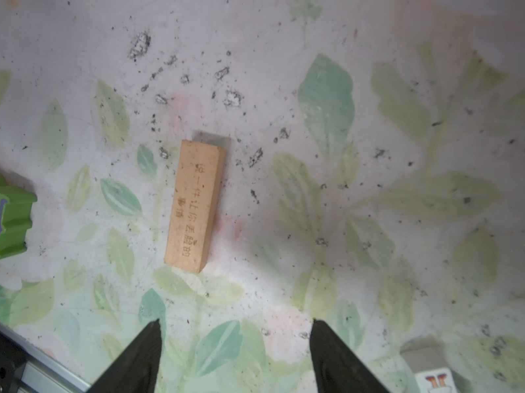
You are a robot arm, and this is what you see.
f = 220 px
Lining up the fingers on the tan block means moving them 2.3cm to the left and 2.8cm up.
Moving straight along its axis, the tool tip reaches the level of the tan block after 6.0cm.
